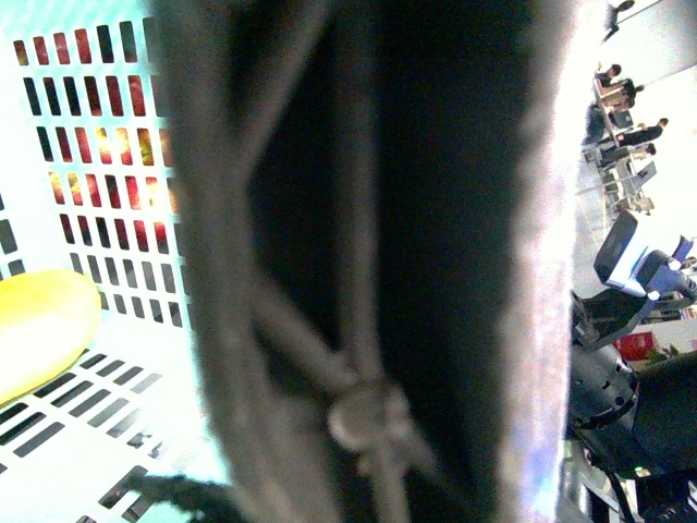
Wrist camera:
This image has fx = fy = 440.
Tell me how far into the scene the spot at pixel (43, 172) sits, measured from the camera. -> 300 mm
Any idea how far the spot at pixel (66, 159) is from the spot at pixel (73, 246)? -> 63 mm
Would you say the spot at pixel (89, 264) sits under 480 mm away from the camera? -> yep
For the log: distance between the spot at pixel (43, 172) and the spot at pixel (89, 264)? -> 70 mm
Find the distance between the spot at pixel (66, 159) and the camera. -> 291 mm
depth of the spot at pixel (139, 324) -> 312 mm
